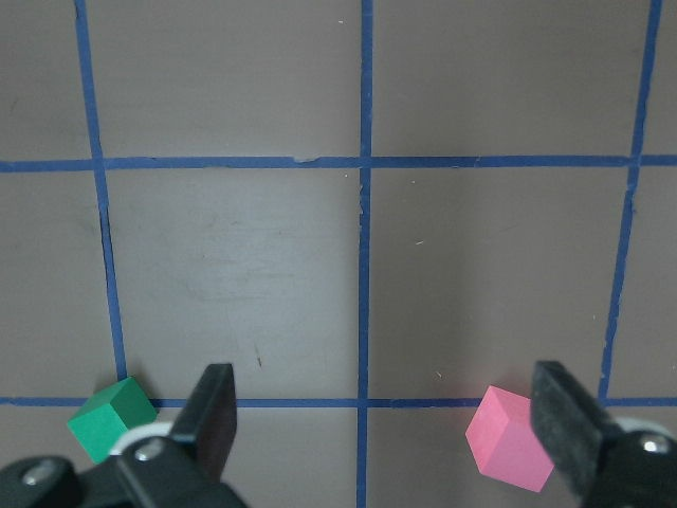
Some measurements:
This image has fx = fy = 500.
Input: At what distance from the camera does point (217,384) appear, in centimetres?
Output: Around 12.8cm.
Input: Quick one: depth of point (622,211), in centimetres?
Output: It's roughly 44.6cm from the lens.
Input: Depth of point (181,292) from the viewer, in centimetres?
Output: Maybe 46.8cm.
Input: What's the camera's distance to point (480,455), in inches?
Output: Its depth is about 17.9in.
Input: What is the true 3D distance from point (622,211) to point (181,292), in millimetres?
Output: Somewhere around 413mm.
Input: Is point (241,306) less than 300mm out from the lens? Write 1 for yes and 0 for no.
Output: 0
